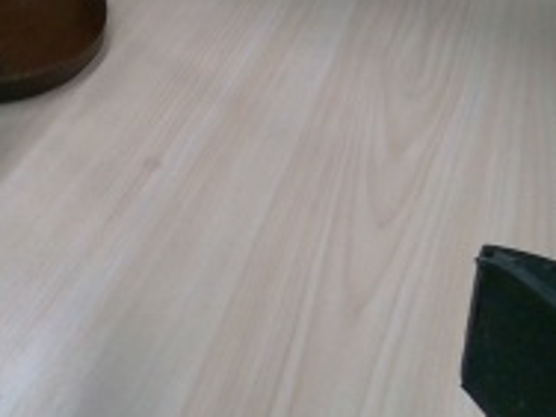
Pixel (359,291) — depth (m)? 0.208m.
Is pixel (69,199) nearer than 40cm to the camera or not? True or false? True.
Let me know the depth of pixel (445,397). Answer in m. 0.193m.
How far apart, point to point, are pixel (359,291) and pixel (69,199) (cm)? 9.6cm.
